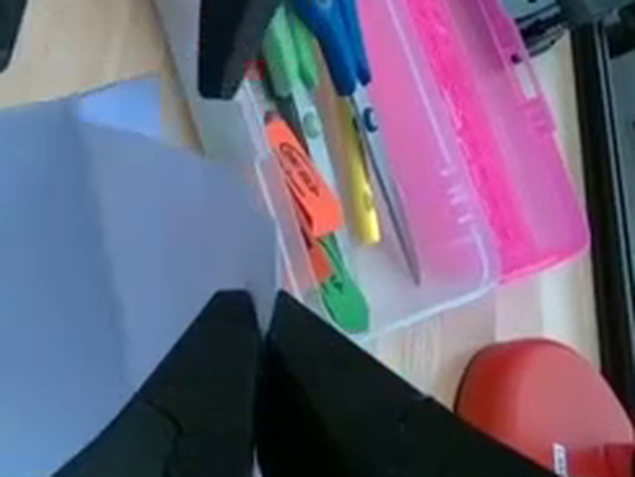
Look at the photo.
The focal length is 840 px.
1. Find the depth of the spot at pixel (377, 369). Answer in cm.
8.4 centimetres
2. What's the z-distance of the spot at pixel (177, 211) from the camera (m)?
0.131 metres
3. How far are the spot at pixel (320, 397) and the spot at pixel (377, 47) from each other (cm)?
33.7 centimetres
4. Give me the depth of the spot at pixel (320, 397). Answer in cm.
7.7 centimetres
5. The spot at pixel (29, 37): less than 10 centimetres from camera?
nope
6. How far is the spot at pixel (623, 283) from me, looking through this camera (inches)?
22.2 inches
